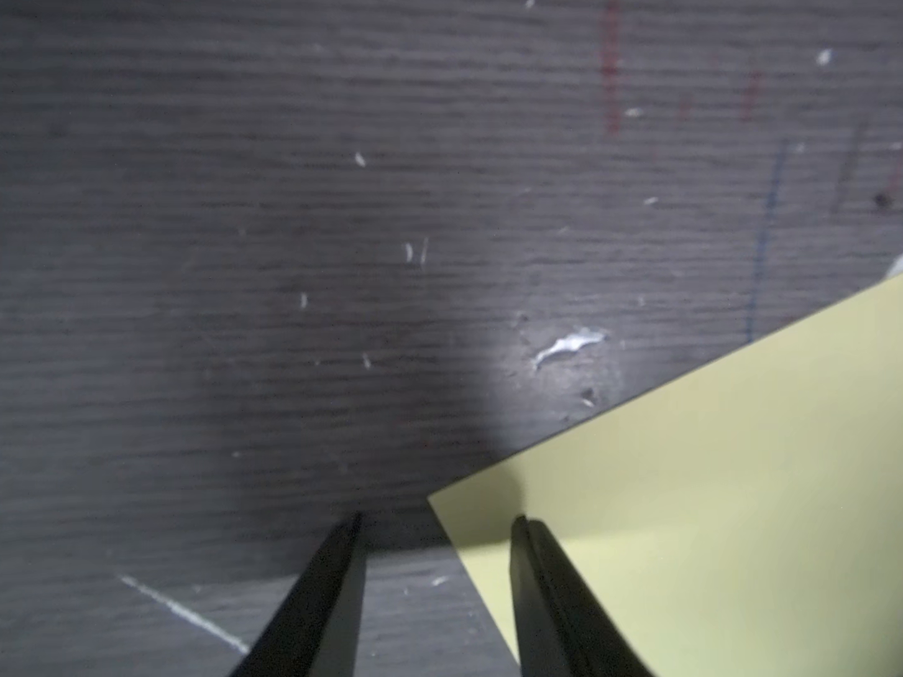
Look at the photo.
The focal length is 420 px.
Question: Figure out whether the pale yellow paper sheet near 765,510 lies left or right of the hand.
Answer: Confirmed: right.

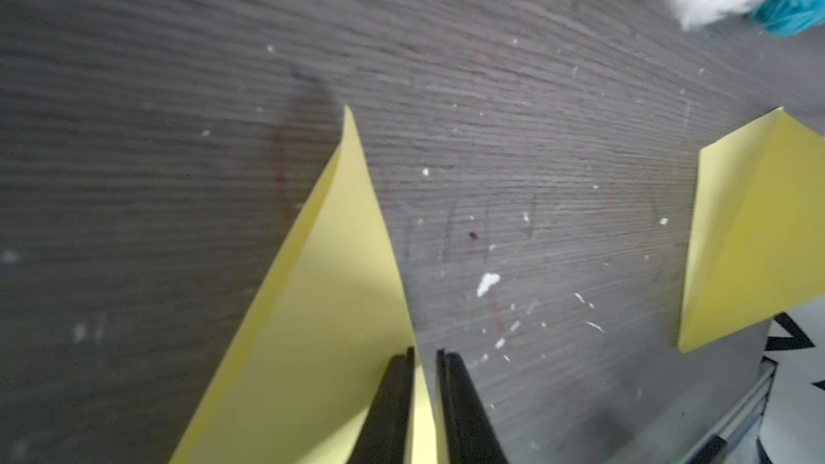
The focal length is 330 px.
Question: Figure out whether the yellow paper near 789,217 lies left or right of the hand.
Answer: Confirmed: right.

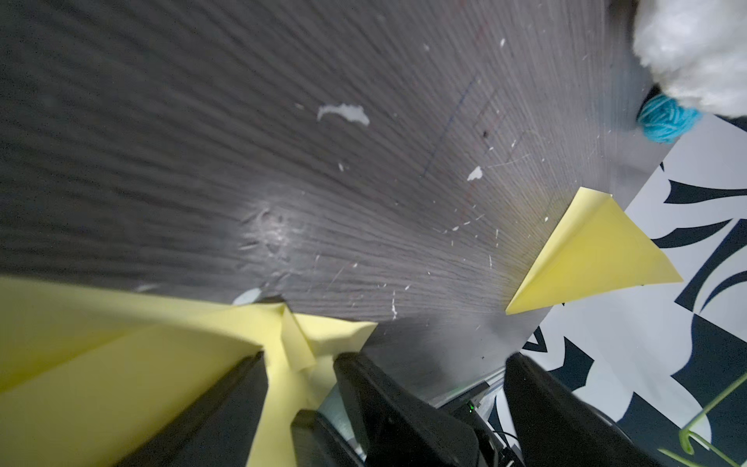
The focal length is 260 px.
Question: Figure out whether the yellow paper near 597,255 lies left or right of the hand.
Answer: Confirmed: right.

